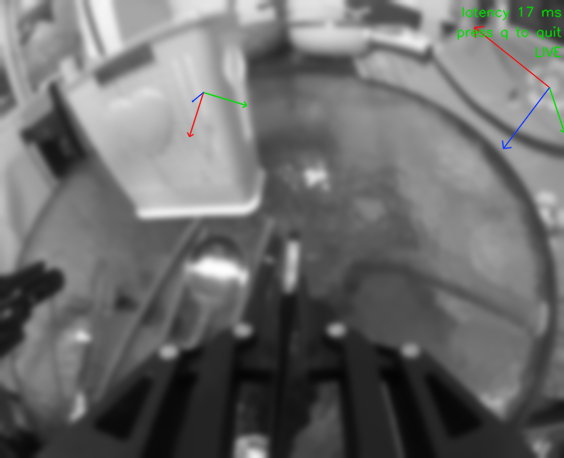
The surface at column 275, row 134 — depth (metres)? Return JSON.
{"estimate_m": 0.293}
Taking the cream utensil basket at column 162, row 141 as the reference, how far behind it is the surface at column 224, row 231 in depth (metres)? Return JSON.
{"estimate_m": 0.048}
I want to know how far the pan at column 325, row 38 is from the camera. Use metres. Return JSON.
{"estimate_m": 0.513}
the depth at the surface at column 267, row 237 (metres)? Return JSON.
{"estimate_m": 0.178}
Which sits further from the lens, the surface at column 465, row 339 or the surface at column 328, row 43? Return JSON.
{"estimate": "surface at column 328, row 43"}
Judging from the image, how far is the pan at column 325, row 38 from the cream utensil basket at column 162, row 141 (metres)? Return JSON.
{"estimate_m": 0.632}
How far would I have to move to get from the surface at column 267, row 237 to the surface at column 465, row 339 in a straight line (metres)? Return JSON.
{"estimate_m": 0.161}
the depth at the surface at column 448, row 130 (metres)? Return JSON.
{"estimate_m": 0.270}
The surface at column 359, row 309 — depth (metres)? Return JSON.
{"estimate_m": 0.140}
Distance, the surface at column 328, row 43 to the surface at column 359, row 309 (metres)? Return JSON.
{"estimate_m": 0.700}
